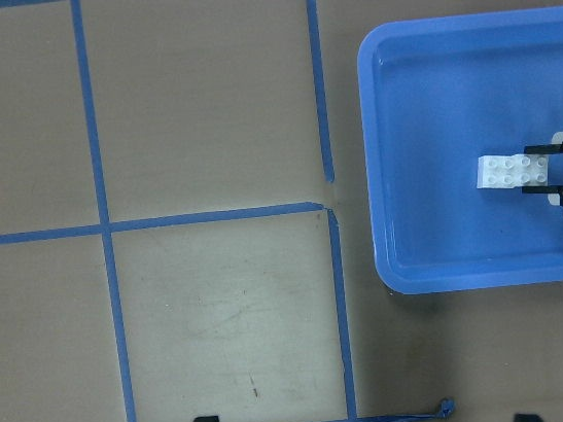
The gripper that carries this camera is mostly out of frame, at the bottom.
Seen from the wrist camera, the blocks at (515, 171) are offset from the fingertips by 17 cm right.
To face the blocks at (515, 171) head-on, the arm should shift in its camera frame up.
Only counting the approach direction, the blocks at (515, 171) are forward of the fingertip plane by 33 cm.
